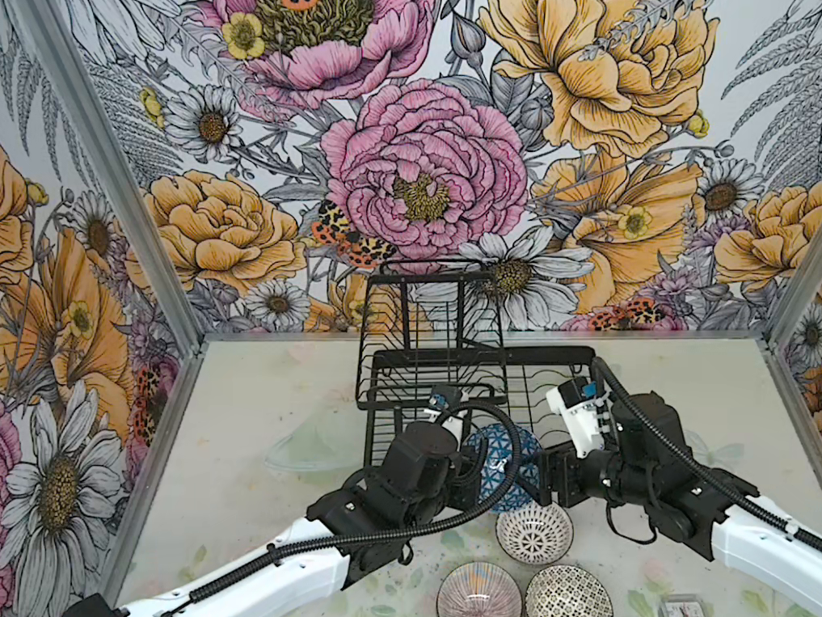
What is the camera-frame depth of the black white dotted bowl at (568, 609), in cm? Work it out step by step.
Actual size ≈ 12.0 cm
Opposite edges: (524, 609), (613, 609)
Size in pixels = 613 − 524 = 89 px
Focal length ≈ 610 px
Depth = focal length × actual size ÷ size in pixels = 610 × 12.0 ÷ 89 = 82.2 cm
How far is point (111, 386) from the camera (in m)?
0.99
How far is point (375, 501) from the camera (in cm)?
62.3
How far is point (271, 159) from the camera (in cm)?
98.6
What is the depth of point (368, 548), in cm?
57.4
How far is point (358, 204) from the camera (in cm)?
105.4
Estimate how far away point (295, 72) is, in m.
0.90
